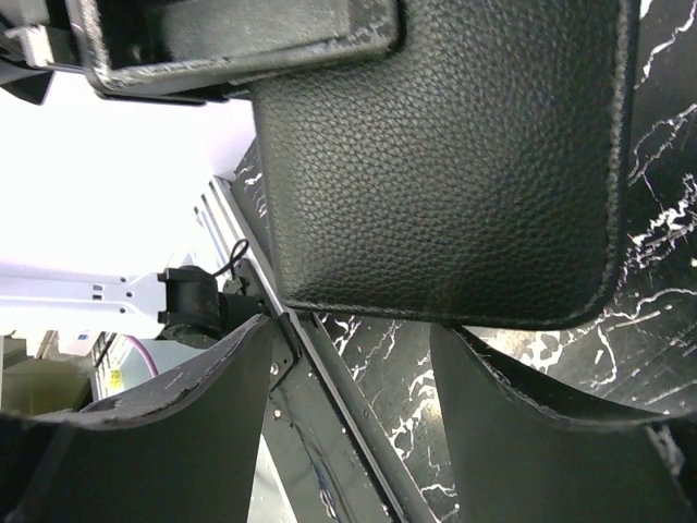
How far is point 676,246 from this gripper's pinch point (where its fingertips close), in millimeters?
270

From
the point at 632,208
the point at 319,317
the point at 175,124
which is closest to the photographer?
the point at 632,208

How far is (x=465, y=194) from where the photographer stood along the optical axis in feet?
0.354

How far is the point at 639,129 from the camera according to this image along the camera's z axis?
1.052 feet

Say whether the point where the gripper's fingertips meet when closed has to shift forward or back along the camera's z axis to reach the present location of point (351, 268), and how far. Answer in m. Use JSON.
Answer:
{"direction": "back", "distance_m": 0.023}

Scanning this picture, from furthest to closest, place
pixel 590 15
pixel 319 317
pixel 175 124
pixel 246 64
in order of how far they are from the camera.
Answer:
pixel 175 124
pixel 319 317
pixel 246 64
pixel 590 15

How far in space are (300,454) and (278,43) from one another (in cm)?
47.3

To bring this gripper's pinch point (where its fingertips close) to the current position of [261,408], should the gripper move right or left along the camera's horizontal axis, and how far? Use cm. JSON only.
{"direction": "left", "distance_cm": 2.6}

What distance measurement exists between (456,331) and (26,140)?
699 millimetres

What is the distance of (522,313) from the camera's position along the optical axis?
0.110m

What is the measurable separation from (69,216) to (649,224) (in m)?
0.781

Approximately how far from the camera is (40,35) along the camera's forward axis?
0.364 ft

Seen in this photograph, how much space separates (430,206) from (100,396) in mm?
1054

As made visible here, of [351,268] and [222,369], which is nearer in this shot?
[222,369]

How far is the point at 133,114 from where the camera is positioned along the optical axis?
63.1 cm

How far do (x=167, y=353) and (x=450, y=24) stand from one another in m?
0.784

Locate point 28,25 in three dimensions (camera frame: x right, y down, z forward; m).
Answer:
(-0.086, -0.064, 0.113)

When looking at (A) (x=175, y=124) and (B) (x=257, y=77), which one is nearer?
(B) (x=257, y=77)

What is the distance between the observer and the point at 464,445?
0.336 ft

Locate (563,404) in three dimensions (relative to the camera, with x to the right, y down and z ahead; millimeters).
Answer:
(35, 23, 69)

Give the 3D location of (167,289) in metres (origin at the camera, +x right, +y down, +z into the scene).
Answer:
(-0.207, 0.026, 0.473)

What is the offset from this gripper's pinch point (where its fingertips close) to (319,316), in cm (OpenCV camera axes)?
(-3.9, 4.2, 37.0)

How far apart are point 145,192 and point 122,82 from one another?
680 mm

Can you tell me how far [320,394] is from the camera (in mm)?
493

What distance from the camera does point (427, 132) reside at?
0.356 ft

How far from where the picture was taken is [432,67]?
10.4 centimetres
